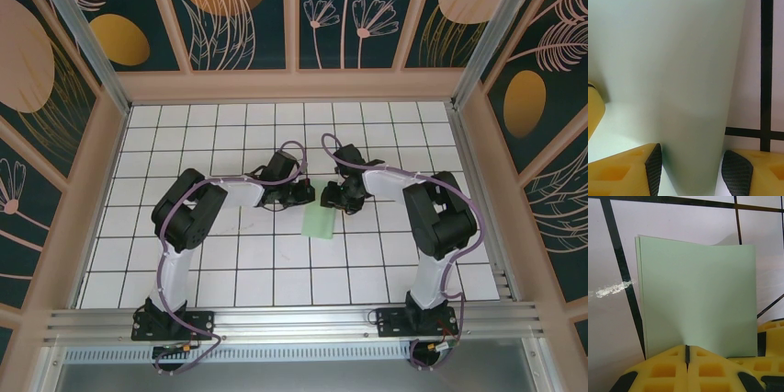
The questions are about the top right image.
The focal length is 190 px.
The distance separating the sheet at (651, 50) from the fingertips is 53 mm.
